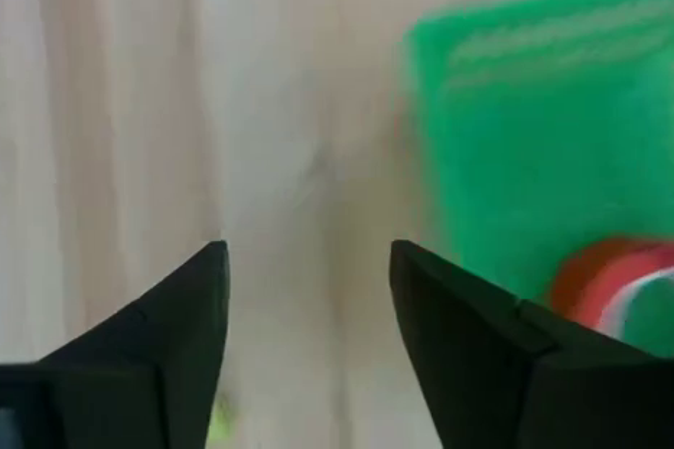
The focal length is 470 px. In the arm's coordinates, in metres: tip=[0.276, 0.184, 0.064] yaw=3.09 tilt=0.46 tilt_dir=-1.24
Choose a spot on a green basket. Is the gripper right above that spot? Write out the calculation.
Green basket: pixel (578, 78)
Where the gripper would land: (338, 247)
Error right in the image ~ 0.087 m
Error up in the image ~ 0.062 m
Image right, in the arm's axes = (cos(yaw), sin(yaw)) = (cos(3.09), sin(3.09)) = (-0.999, 0.052)
Image up, in the arm's axes = (-sin(yaw), cos(yaw)) = (-0.052, -0.999)
Move = error right * image right + error up * image up = 0.087 * (-0.999, 0.052) + 0.062 * (-0.052, -0.999) = (-0.090, -0.057) m
New position = tip + move = (0.276, 0.184) + (-0.090, -0.057) = (0.186, 0.127) m
Distance to move = sqrt((-0.090)**2 + (-0.057)**2) = 0.107 m
Lined up (within 0.02 m)? 0.107 >= 0.02, so no
